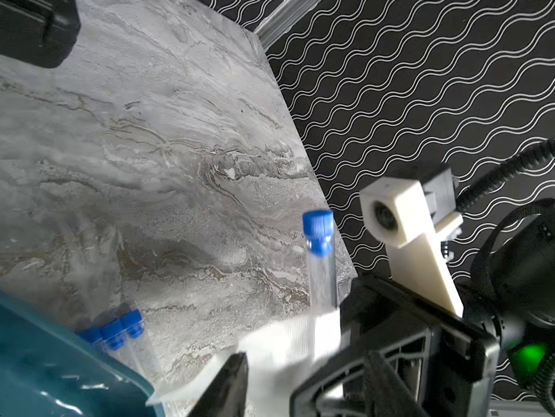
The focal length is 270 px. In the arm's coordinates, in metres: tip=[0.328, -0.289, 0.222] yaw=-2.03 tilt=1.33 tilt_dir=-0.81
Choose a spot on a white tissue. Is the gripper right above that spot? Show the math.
White tissue: at (283, 352)
Where the gripper would land: (66, 410)
Gap right in the image ≈ 0.029 m
Gap up in the image ≈ 0.016 m
Image right, in the arm's axes = (cos(yaw), sin(yaw)) = (cos(-2.03), sin(-2.03)) = (-0.443, -0.896)
Image up, in the arm's axes = (-sin(yaw), cos(yaw)) = (0.896, -0.443)
Move = gap right × image right + gap up × image up = 0.029 × (-0.443, -0.896) + 0.016 × (0.896, -0.443) = (0.001, -0.033) m
New position = tip + move = (0.328, -0.289) + (0.001, -0.033) = (0.329, -0.322) m
Length of the move = √(0.001² + (-0.033)²) = 0.033 m
Lined up (within 0.02 m)? 0.033 ≥ 0.02, so no
